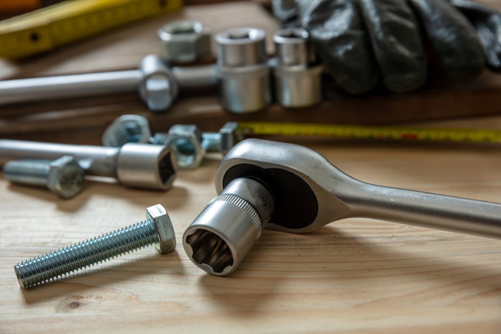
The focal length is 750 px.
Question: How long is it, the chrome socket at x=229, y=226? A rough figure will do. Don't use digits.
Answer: four centimetres

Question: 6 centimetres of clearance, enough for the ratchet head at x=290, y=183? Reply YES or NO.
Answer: YES

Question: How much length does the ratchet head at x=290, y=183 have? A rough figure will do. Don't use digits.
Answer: six centimetres

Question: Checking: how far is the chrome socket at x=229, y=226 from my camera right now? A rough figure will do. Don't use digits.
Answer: twenty-nine centimetres

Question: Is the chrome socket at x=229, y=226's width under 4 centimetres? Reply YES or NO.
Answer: YES

